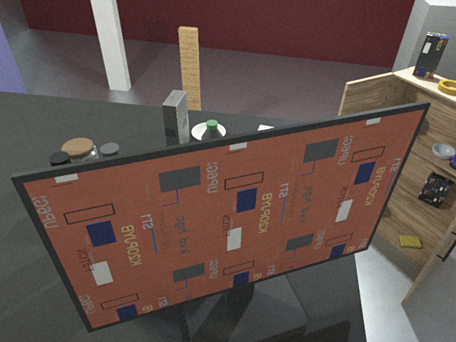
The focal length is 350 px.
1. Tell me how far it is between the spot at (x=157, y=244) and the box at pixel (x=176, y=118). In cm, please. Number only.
52.2
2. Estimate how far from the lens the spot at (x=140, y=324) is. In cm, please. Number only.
64.9
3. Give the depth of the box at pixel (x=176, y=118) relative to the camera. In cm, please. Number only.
94.5
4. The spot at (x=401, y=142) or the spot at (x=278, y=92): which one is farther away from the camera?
spot at (x=278, y=92)
